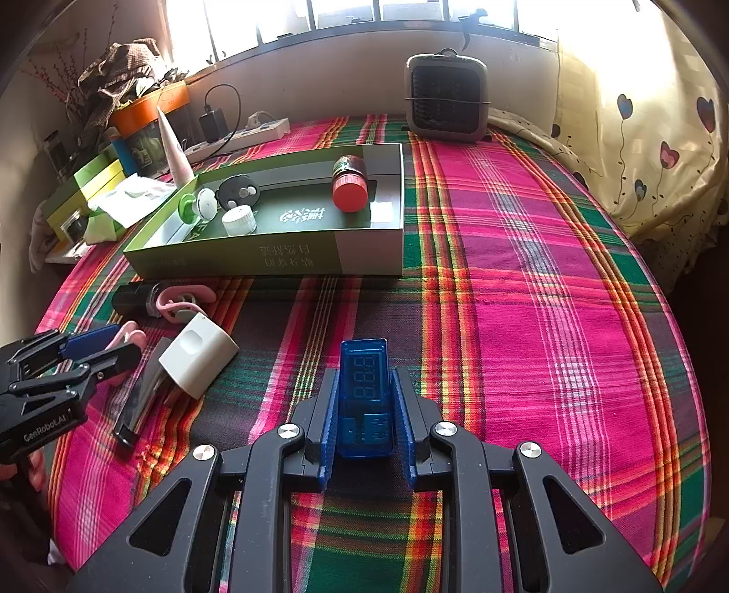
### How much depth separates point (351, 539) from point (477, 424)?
Approx. 26 millimetres

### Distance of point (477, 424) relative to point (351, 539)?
Approx. 74 millimetres

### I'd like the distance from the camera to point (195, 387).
Approx. 126 millimetres

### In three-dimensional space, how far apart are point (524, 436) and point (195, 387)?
Approx. 165 millimetres

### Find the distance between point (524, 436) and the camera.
Approx. 102 millimetres

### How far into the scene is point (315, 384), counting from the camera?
Approx. 133 millimetres

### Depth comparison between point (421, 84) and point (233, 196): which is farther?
Point (421, 84)

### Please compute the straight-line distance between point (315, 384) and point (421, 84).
Approx. 386 millimetres

